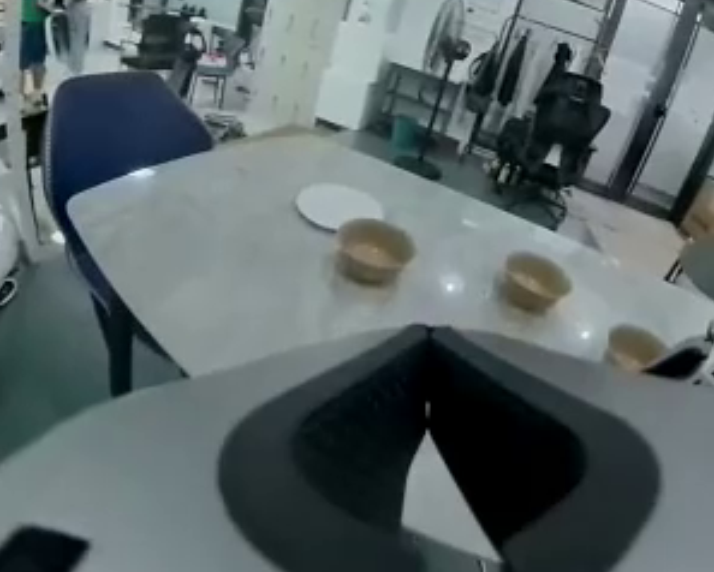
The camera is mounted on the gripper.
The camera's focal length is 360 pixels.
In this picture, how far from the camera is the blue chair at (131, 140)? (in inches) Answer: 30.4 in.
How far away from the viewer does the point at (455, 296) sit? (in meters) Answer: 0.542 m.
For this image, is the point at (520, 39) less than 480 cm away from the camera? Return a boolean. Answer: True
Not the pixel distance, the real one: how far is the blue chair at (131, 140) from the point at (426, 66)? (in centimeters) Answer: 303.1 cm.
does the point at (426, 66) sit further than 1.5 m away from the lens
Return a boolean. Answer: True
